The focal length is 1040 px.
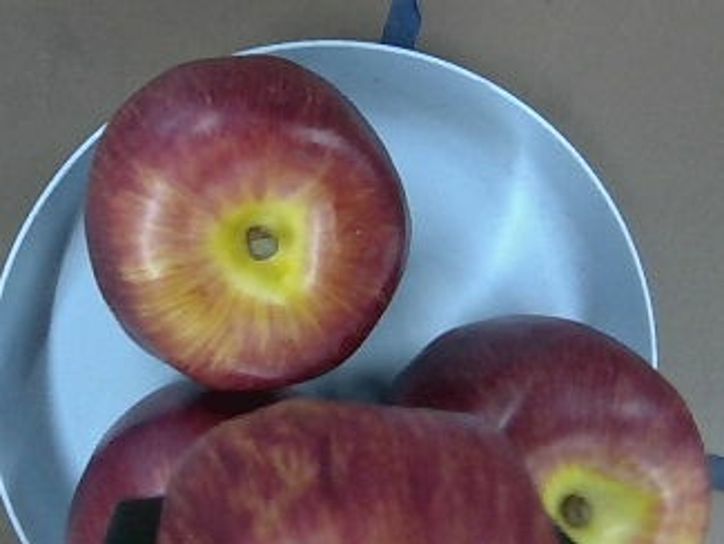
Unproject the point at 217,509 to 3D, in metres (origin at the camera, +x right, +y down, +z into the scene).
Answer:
(-0.018, 0.030, 0.132)

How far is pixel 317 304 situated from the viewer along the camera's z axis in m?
0.229

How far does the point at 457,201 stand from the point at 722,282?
0.084 m

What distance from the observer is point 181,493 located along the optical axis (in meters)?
0.138

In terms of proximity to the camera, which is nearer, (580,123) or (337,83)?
(337,83)

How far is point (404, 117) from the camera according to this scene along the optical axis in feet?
0.935

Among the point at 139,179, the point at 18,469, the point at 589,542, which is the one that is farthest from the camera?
the point at 18,469

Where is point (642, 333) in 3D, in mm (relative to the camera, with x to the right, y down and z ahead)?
(76, 16, 294)

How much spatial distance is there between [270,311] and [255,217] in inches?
0.82

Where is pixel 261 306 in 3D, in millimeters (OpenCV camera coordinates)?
(-22, 7, 226)

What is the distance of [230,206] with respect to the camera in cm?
22.1

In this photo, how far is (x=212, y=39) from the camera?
28.1cm

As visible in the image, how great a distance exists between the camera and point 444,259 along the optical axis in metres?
0.300

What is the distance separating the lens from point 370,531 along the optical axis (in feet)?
0.415

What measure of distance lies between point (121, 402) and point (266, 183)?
97mm

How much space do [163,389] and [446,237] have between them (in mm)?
90

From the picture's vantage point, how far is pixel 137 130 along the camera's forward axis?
222mm

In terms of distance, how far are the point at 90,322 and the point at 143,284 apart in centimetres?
6.7

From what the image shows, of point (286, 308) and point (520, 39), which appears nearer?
point (286, 308)

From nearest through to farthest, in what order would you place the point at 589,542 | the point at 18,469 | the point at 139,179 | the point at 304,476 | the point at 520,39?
the point at 304,476
the point at 139,179
the point at 589,542
the point at 18,469
the point at 520,39

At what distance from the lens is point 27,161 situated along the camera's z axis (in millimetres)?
277

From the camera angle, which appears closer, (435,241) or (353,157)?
(353,157)

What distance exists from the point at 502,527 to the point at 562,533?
0.056 ft
